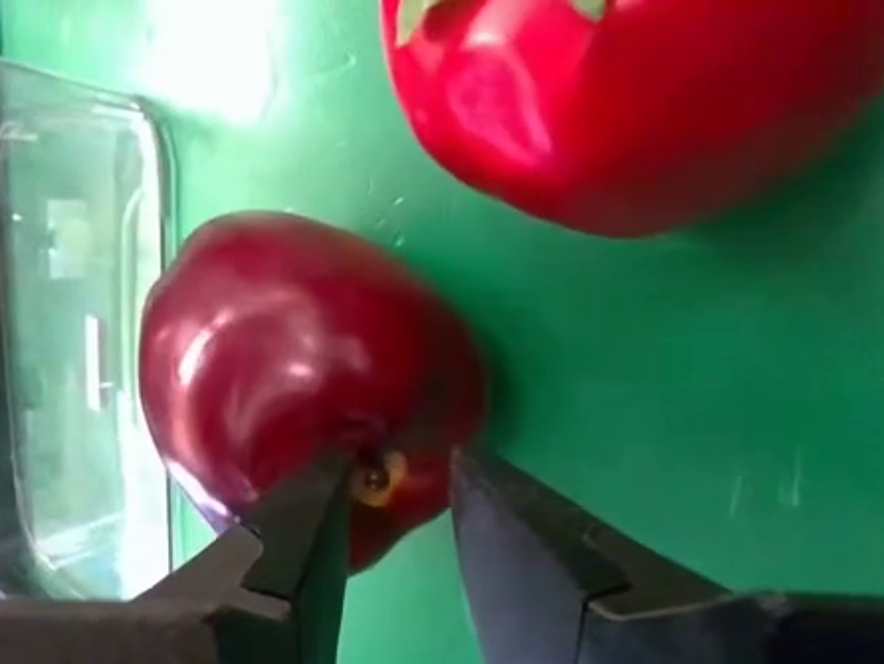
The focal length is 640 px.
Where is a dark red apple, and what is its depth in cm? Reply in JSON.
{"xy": [310, 355], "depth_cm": 11.7}
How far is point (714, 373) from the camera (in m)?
0.120
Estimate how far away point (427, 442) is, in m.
0.122
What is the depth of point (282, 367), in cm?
11.9
